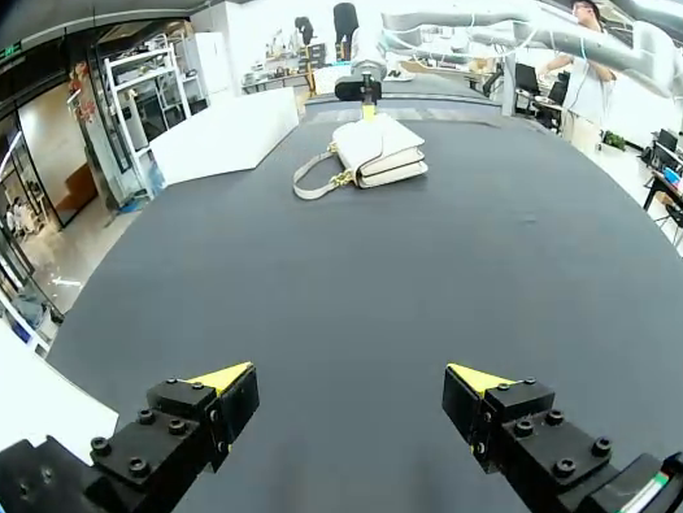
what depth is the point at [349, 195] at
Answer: ~46.6cm
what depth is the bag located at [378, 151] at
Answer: ~46.1cm
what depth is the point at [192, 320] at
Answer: ~29.8cm
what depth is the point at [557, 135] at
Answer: ~75.3cm
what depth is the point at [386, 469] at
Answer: ~16.4cm
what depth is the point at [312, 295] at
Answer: ~30.9cm
